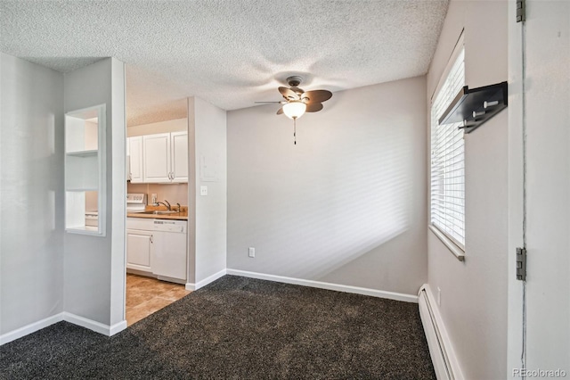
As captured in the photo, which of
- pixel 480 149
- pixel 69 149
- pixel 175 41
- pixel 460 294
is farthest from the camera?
pixel 69 149

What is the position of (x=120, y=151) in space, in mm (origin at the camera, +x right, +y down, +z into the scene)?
(-1463, -345, 2215)

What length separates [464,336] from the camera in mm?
1356

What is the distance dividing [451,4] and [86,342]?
3613 millimetres

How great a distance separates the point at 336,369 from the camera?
172 centimetres

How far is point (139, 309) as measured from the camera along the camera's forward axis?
2.59 metres

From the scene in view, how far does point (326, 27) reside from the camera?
1802 mm

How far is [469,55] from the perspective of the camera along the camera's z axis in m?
1.27

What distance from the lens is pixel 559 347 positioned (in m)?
0.62

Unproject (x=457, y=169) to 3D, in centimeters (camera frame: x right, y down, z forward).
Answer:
(114, -14, 164)

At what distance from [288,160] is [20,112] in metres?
2.59

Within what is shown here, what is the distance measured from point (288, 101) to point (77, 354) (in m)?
2.74

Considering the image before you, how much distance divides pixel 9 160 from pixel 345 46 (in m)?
2.94

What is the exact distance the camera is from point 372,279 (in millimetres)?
2852

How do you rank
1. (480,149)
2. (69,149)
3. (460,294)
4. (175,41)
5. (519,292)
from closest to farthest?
1. (519,292)
2. (480,149)
3. (460,294)
4. (175,41)
5. (69,149)

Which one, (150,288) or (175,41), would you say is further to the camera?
(150,288)

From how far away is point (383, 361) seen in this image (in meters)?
1.79

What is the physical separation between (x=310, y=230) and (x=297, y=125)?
1.35 meters

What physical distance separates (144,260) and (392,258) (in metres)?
3.25

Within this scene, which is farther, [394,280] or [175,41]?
[394,280]

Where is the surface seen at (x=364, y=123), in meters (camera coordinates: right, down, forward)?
(0.92, -0.76, 2.86)

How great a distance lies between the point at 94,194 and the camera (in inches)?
174

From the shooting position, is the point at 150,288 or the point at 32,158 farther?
the point at 150,288
